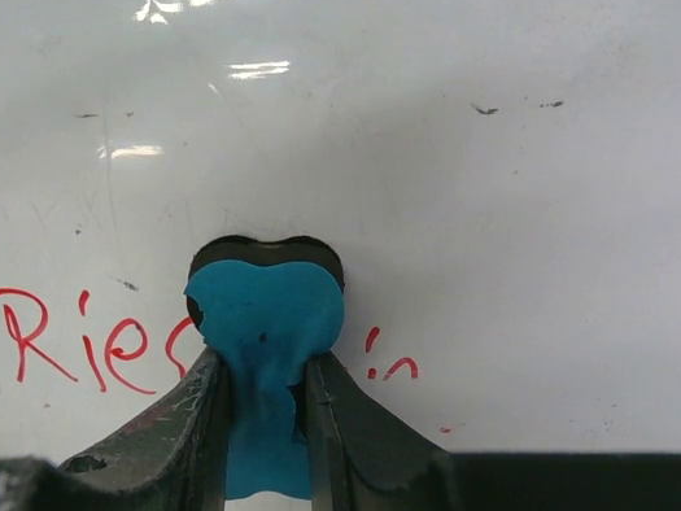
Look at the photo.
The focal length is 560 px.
Question: Can you tell how far the spot at pixel [571, 13] is from the camera in millimetres? A rough figure will do. Just the number.
Answer: 105

Question: Need to know if the spot at pixel [450, 428] is further from the camera than the spot at pixel [324, 416]. True or false?
Answer: True

Question: Say how much deeper the spot at pixel [344, 232] sits than the spot at pixel [199, 509]. Report lengths in millimetres. A rough figure will do. Just the number.
Answer: 45

Question: At what distance from the camera does the spot at pixel [463, 309] appear in millimetres? A rough figure will do. Just the number.
Answer: 136

Question: What's the 3D distance the spot at pixel [571, 13] to the spot at pixel [199, 509] in millimetres? A rough figure will do. Just the number.
Answer: 106

Question: Does the gap between the lens and the spot at pixel [253, 437] exceed 60 millimetres? True or false?
Answer: True

Question: How distant is the spot at pixel [344, 232] from the spot at pixel [450, 428] in millimetres? A rough figure will do. Just the number.
Answer: 65

